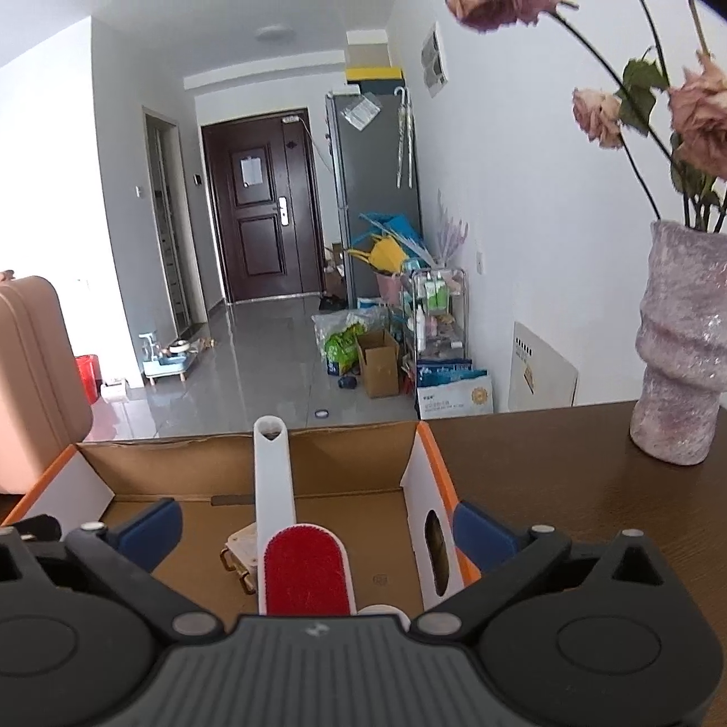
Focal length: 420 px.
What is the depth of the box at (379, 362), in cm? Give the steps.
Physical span: about 19.7 cm
Opposite edges: (360, 365), (398, 361)
Span in the image = sqrt((398 - 360)^2 + (365 - 361)^2) = 38 px
Depth = focal length * physical span / span in the image = 420 * 19.7 / 38 = 217.7 cm
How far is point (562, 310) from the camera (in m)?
0.953
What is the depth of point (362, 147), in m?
2.380
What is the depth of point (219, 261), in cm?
444.3
